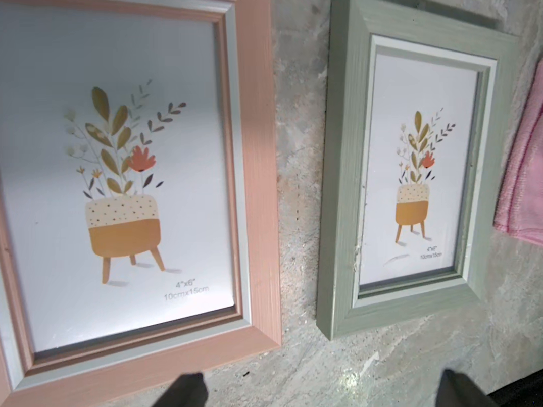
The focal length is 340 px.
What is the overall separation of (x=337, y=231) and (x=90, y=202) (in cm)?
13.2

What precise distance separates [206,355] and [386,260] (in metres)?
0.131

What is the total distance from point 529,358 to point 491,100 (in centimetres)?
28.3

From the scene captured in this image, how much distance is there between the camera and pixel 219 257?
195mm

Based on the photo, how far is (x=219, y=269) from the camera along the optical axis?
197mm

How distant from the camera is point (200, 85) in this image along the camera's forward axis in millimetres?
175

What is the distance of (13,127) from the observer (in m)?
0.161

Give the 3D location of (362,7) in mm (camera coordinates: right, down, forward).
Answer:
(52, -105, 185)

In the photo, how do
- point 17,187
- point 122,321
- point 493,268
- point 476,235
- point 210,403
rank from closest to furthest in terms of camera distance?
point 17,187, point 122,321, point 210,403, point 476,235, point 493,268

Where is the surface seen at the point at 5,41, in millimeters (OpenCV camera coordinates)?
(-107, -63, 155)

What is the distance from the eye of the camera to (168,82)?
0.171 meters

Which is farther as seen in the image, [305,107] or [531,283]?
[531,283]

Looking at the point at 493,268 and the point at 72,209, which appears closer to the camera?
the point at 72,209

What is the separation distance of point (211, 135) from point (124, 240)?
0.064 m

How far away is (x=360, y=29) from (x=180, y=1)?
96 millimetres

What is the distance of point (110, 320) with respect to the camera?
18.6cm

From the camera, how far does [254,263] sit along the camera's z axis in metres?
0.194

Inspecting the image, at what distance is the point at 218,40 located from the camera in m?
0.172

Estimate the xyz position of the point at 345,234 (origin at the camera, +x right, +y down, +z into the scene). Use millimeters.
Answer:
(48, 18, 213)

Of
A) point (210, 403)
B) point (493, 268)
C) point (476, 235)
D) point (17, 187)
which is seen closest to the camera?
point (17, 187)

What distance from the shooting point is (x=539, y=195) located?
11.06 inches

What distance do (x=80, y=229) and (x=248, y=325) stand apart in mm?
97

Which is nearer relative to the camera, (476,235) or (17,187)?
(17,187)
